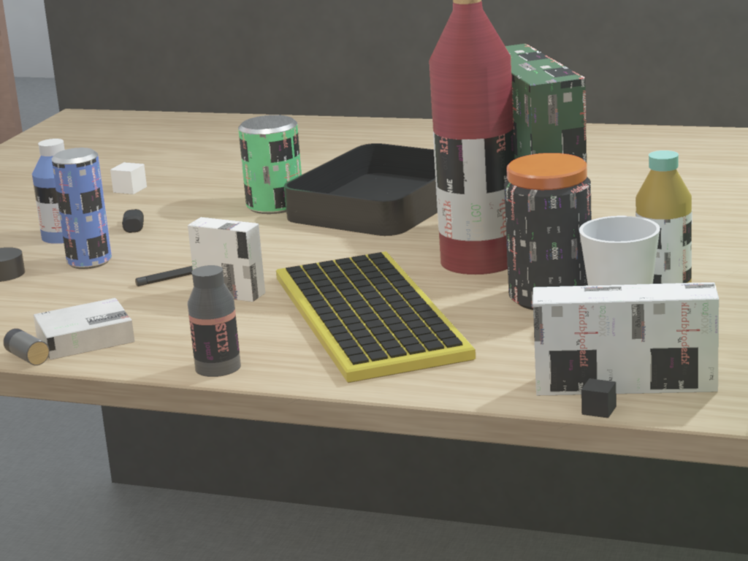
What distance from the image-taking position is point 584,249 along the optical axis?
1.623m

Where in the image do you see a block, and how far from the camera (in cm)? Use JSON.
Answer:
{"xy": [598, 398], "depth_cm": 144.4}

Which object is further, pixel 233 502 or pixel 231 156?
pixel 233 502

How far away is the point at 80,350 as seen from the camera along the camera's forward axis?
5.459ft

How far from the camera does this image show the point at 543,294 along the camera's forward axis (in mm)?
1484

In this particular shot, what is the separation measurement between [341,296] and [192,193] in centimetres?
49.1

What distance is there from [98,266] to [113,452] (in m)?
0.985

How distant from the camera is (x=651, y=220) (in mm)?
1665

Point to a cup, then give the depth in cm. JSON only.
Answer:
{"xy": [619, 250], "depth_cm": 159.4}

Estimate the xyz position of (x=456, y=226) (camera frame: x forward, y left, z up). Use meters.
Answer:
(1.785, -0.091, 0.060)

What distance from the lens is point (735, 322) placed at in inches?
64.03

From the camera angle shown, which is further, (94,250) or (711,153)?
(711,153)

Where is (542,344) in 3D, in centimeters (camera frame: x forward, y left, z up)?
(148.0, -15.3, -5.8)

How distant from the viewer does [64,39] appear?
8.401ft

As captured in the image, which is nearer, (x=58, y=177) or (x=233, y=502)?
(x=58, y=177)

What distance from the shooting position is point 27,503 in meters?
2.802

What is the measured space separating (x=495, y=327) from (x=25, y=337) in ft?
1.563

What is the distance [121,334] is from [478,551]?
3.421 feet

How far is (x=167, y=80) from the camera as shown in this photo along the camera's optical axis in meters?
2.526
